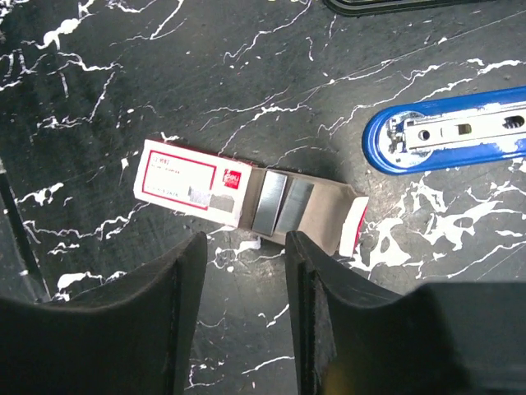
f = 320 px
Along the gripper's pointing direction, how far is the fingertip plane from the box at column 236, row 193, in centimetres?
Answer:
3.7 cm
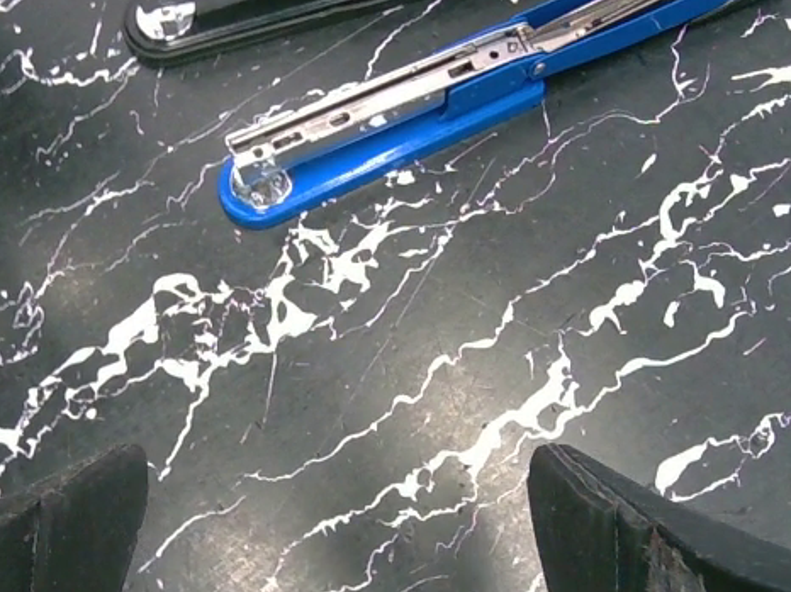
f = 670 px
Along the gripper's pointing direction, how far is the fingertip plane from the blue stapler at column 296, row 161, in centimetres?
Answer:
16.8 cm
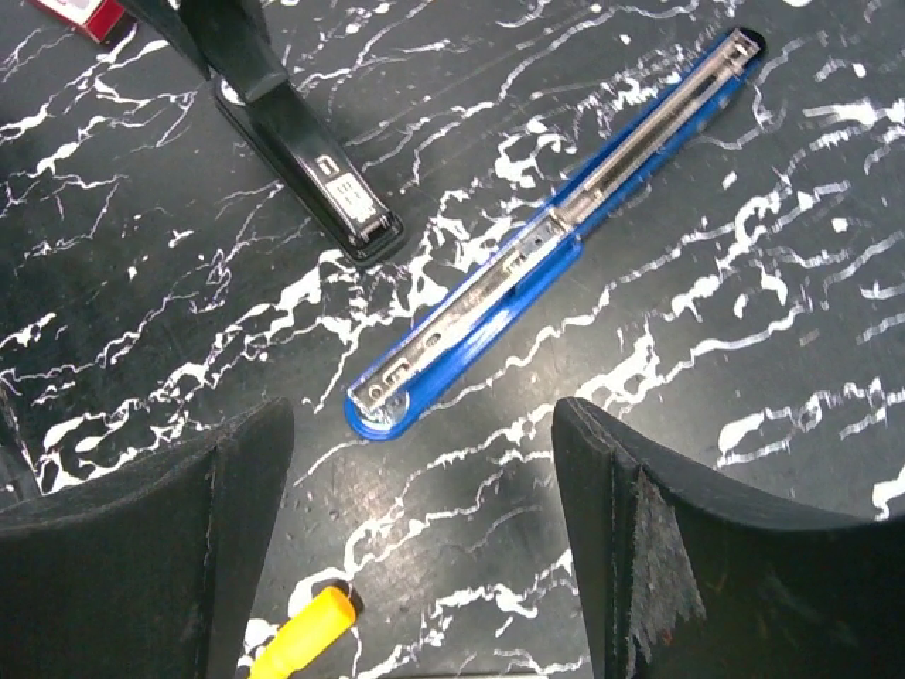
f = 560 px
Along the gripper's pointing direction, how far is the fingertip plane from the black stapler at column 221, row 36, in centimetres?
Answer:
20.0 cm
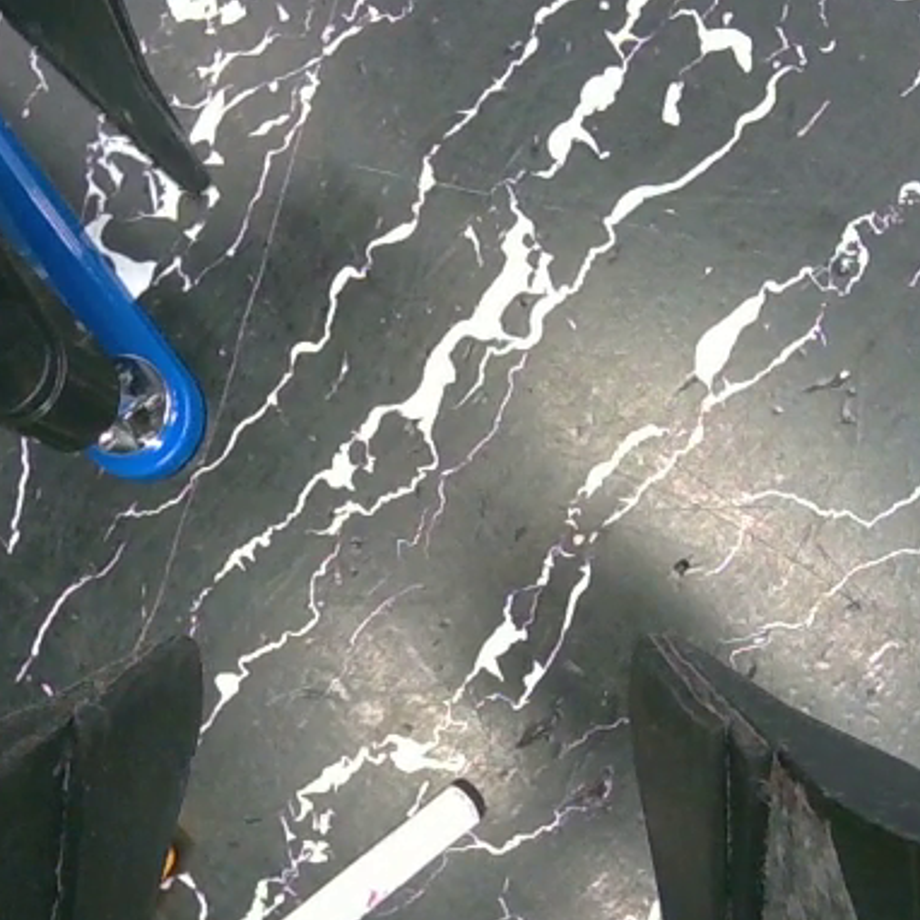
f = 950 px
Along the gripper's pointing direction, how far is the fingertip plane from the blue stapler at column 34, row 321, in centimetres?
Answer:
10.0 cm
